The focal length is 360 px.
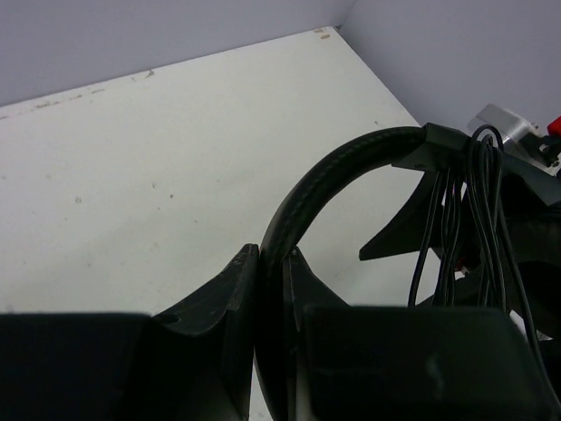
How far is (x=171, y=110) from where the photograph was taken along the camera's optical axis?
0.530 metres

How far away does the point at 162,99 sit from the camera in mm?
534

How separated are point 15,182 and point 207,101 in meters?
0.284

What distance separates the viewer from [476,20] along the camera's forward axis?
24.81 inches

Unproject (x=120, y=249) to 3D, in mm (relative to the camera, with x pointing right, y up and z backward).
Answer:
(-188, -46, -415)

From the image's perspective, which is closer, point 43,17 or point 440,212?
point 440,212

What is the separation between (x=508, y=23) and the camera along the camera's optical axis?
1.962 ft

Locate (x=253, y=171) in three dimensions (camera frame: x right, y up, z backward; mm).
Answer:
(-40, 58, -532)

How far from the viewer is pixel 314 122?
62.7 centimetres

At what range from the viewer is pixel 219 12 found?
0.549 metres

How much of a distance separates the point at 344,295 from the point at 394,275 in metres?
0.098

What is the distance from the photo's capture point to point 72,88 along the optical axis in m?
0.489

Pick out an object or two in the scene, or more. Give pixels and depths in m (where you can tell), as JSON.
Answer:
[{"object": "thin dark cable", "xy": [458, 219]}, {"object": "thin arched headband", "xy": [329, 178], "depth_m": 0.135}]

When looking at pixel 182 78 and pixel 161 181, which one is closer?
pixel 161 181

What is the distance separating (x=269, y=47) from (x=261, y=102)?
14.8 cm

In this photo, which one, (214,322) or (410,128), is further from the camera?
(410,128)

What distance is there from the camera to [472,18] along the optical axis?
633 mm

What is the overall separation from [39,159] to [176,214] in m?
0.175
